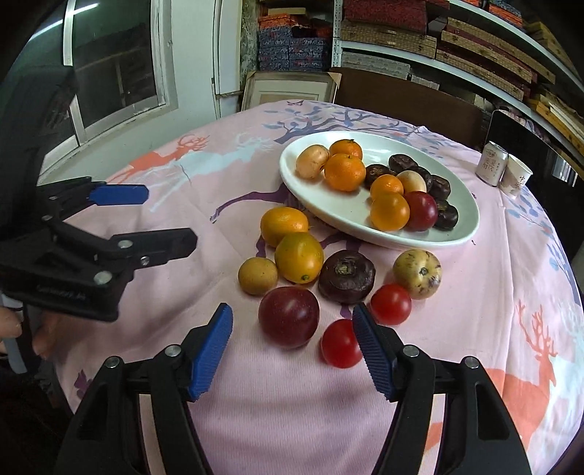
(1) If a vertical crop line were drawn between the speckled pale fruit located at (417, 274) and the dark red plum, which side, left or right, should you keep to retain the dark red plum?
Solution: left
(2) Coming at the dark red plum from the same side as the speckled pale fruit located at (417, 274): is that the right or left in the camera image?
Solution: right
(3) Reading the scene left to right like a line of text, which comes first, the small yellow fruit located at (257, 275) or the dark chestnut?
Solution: the small yellow fruit
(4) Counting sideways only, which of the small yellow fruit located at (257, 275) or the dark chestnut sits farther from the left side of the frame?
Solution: the dark chestnut
